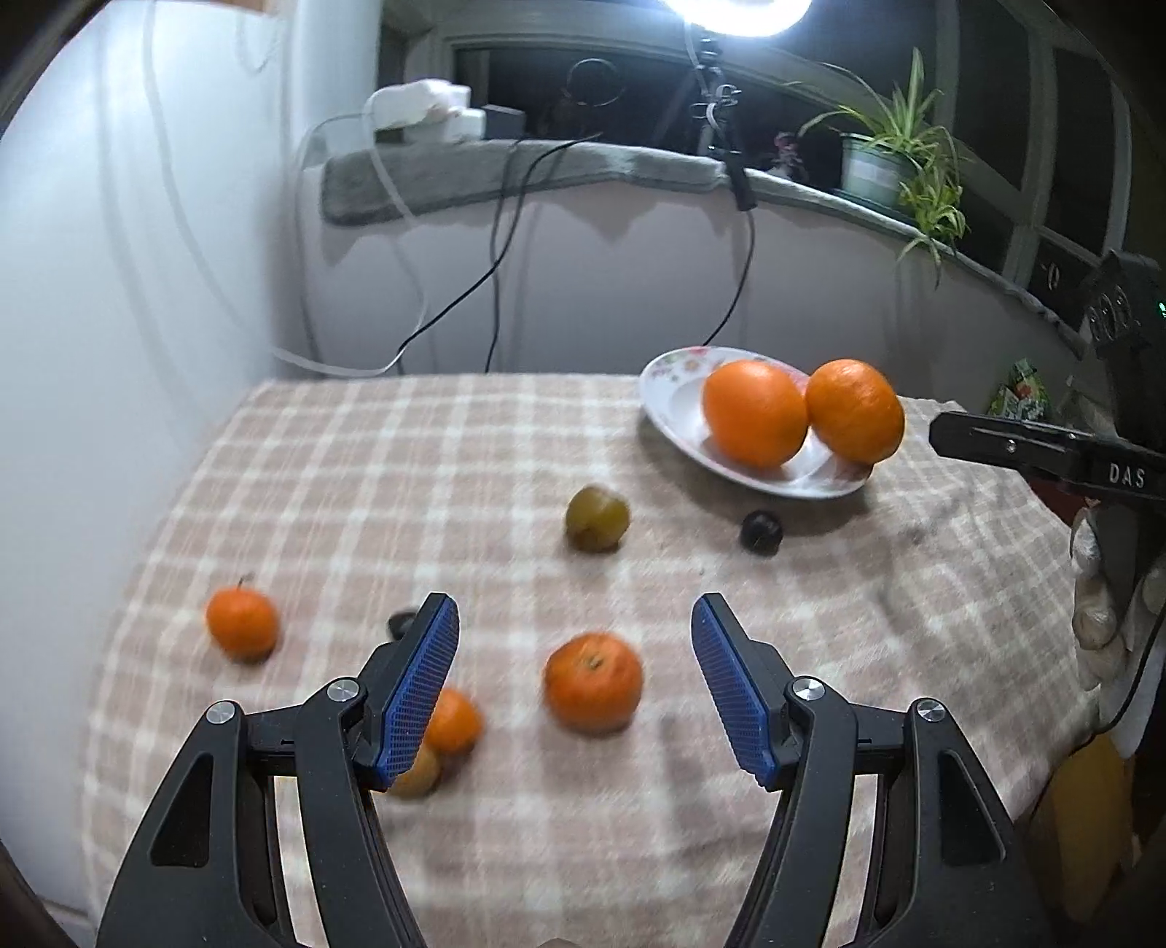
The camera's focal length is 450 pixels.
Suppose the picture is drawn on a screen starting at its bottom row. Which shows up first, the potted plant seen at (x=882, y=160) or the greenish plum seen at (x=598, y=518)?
The greenish plum.
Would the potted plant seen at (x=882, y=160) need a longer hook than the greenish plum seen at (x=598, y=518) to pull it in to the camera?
Yes.
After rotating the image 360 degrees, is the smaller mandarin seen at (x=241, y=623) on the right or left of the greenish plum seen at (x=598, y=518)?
Left.
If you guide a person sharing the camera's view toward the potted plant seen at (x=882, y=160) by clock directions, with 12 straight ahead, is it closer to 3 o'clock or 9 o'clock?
3 o'clock.
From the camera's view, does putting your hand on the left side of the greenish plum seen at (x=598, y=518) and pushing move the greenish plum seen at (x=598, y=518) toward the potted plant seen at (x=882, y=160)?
Yes.
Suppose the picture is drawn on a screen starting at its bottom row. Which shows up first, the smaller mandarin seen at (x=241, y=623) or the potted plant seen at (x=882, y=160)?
The smaller mandarin.
